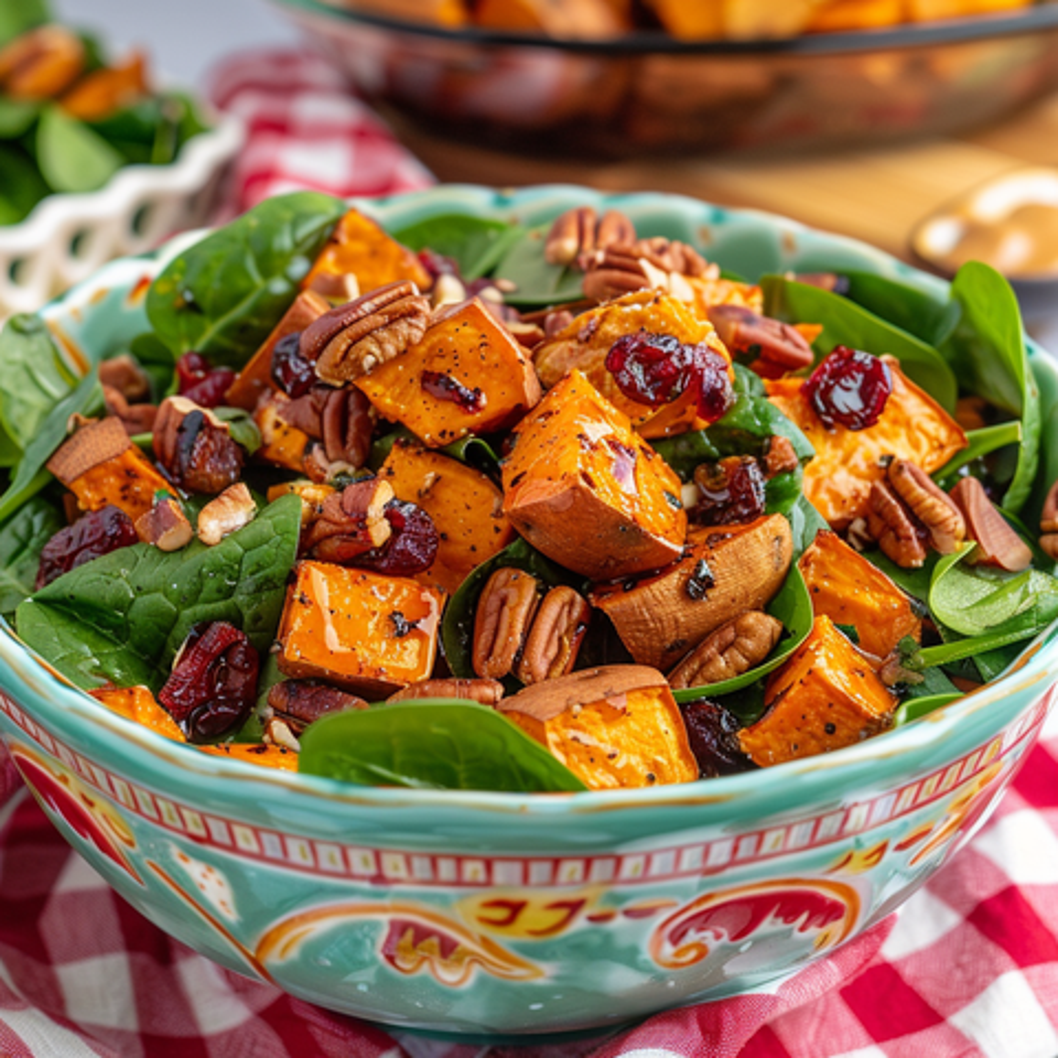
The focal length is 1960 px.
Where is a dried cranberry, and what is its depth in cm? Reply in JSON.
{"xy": [212, 682], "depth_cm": 34.6}
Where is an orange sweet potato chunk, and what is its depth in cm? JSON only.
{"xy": [591, 488], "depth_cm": 33.4}
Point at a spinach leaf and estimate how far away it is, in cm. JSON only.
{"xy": [433, 750], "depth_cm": 31.3}
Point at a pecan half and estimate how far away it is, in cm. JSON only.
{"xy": [366, 331], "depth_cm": 36.7}
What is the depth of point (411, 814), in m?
0.292
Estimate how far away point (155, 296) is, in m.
0.429
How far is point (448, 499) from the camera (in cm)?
36.3
